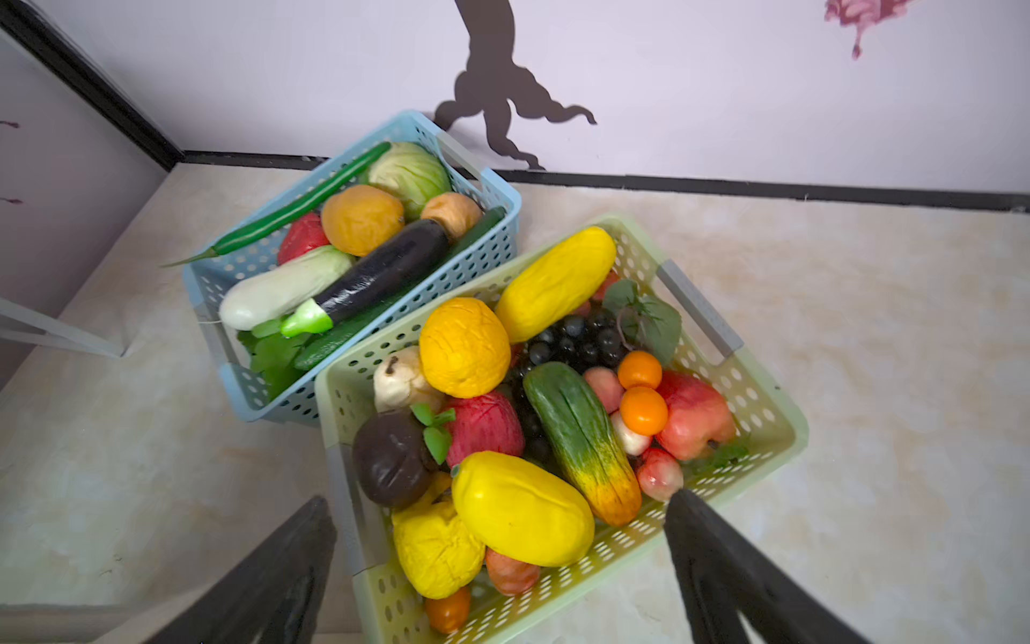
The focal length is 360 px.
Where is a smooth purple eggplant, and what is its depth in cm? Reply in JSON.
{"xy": [385, 273], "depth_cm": 30.7}
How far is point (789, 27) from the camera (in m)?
0.321
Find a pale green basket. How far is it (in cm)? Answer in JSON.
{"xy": [774, 412], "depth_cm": 23.5}
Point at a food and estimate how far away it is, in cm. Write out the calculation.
Pixel: (465, 345)
Endpoints: (429, 316), (498, 384)
Size in pixels = √((498 − 429)² + (384 − 316)²) = 97 px
Physical size ≈ 6.9 cm
Distance = focal length × physical size ÷ size in pixels = 360 × 6.9 ÷ 97 = 25.6 cm
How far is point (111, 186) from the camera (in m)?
0.559
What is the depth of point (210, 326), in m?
0.327
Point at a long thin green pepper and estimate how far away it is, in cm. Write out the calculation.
Pixel: (300, 205)
Endpoints: (200, 259), (382, 156)
Size in pixels = √((382 − 200)² + (259 − 156)²) = 209 px
Physical size ≈ 21.0 cm
Distance = focal length × physical size ÷ size in pixels = 360 × 21.0 ÷ 209 = 36.2 cm
